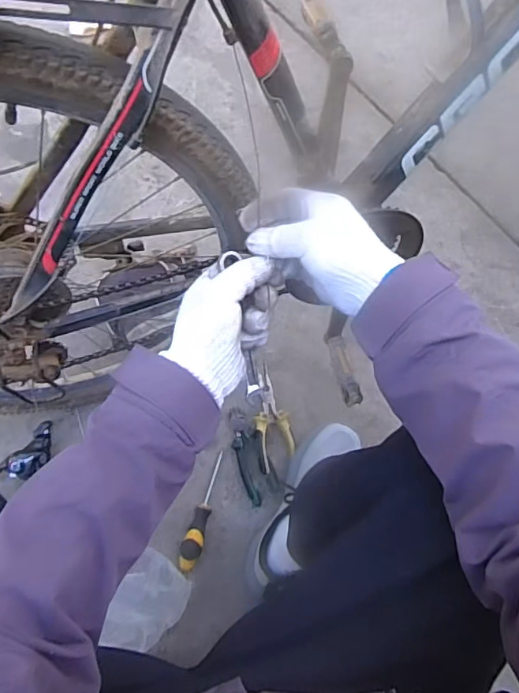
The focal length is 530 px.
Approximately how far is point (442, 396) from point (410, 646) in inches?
9.11

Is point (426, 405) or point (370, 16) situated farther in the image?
point (370, 16)

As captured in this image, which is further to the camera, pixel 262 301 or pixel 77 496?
pixel 262 301

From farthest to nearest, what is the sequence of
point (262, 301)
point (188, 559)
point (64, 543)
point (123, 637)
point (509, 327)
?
1. point (509, 327)
2. point (188, 559)
3. point (123, 637)
4. point (262, 301)
5. point (64, 543)

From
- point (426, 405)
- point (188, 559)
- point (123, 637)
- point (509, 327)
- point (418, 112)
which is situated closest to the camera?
point (426, 405)

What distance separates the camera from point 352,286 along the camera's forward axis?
1.469ft

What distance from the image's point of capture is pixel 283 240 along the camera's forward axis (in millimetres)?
471

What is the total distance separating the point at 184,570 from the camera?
2.820ft

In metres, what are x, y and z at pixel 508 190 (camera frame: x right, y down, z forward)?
(0.502, -0.314, 1.068)

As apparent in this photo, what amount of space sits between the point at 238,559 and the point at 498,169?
92.3cm

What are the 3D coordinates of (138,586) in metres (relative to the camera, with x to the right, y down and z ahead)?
(-0.178, 0.352, 0.777)

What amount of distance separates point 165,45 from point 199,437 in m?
0.312

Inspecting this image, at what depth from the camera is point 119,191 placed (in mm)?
1069

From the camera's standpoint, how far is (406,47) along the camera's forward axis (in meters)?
1.158

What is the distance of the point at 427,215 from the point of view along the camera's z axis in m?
1.065

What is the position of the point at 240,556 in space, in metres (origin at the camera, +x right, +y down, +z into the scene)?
(-0.032, 0.351, 0.887)

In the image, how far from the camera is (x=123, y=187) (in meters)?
1.071

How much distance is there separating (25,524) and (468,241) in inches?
37.29

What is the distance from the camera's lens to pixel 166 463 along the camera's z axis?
0.422m

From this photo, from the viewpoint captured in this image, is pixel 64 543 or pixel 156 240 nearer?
pixel 64 543

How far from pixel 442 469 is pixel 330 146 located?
1.405 feet

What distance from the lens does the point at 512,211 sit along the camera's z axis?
1052 mm

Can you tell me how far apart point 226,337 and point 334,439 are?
452 millimetres
